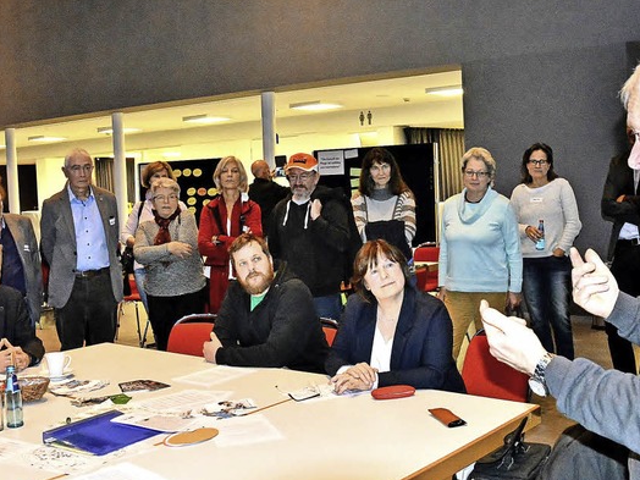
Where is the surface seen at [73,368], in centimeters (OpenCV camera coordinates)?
(-109, 57, 352)

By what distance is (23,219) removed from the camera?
546cm

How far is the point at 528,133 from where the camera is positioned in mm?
7096

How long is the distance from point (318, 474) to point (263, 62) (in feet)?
23.8

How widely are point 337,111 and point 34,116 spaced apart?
180 inches

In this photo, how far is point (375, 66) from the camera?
7948mm

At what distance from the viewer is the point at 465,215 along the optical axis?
194 inches

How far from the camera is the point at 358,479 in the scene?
2.01m

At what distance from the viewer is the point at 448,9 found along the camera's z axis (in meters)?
7.45

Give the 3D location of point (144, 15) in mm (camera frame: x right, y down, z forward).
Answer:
(-2185, -2803, 9865)

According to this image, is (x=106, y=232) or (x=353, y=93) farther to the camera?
(x=353, y=93)

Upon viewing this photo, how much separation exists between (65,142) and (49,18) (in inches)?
231

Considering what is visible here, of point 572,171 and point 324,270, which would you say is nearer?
point 324,270

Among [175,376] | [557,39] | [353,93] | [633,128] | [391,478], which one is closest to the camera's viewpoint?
[633,128]

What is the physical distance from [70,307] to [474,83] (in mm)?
4211

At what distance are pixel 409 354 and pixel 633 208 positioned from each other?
191 centimetres

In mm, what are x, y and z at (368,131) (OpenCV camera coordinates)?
(798, -1797, 13040)

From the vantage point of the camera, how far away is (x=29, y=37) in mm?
11328

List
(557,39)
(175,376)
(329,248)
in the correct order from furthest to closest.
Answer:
1. (557,39)
2. (329,248)
3. (175,376)

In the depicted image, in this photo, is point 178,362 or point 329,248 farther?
point 329,248

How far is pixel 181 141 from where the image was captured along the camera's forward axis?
47.8 ft

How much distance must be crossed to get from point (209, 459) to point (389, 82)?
7.40m

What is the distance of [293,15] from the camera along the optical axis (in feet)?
27.9
